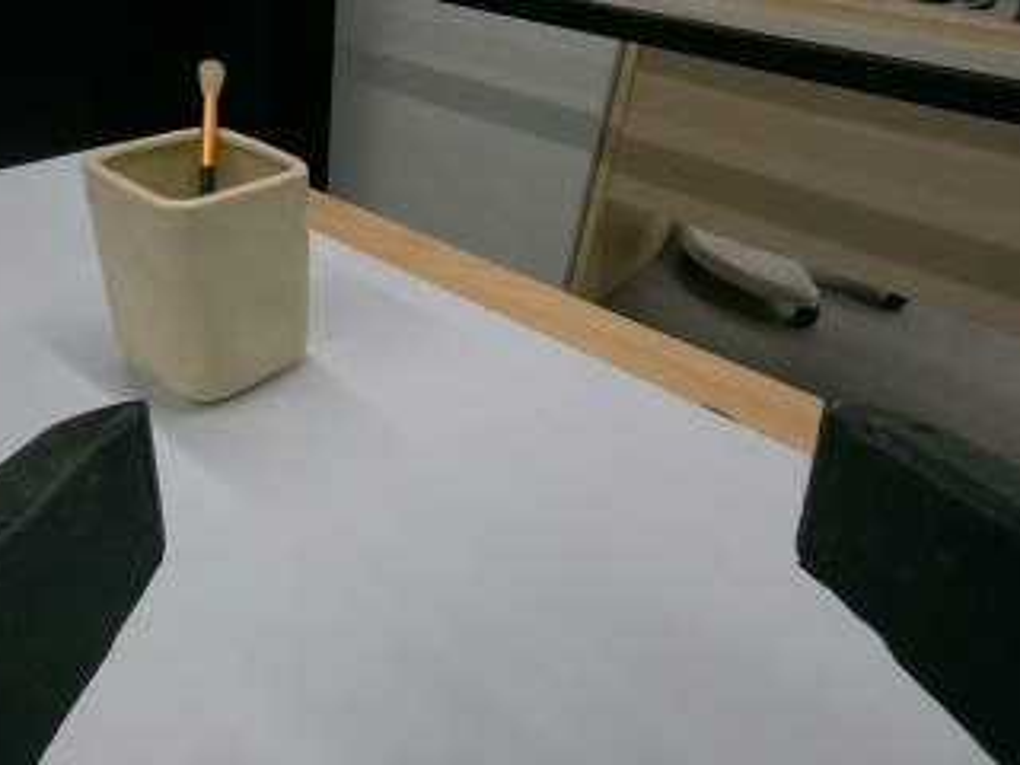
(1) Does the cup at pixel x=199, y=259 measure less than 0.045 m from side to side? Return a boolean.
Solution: false
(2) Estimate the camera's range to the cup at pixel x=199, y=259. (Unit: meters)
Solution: Depth: 0.288 m.
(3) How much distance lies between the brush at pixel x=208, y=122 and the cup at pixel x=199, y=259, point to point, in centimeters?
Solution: 8.8 cm
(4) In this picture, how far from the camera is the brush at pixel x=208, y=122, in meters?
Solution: Estimated at 0.334 m.
